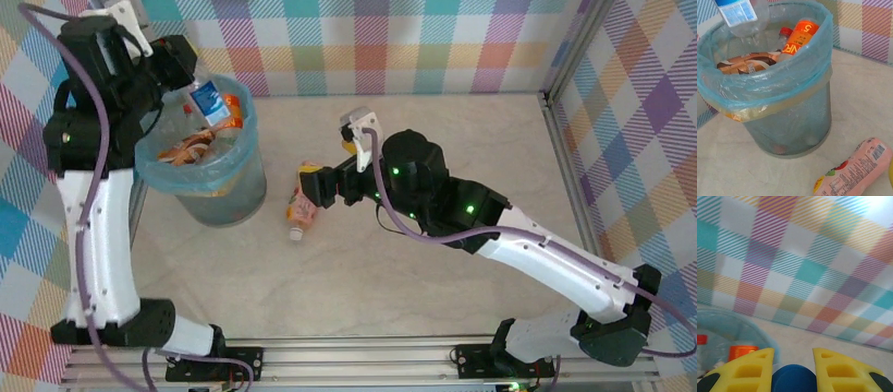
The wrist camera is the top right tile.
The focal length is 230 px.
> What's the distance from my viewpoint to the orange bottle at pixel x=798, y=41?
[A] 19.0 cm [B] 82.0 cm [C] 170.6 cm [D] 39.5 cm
[D] 39.5 cm
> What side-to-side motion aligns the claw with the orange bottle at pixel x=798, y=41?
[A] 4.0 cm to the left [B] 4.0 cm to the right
[B] 4.0 cm to the right
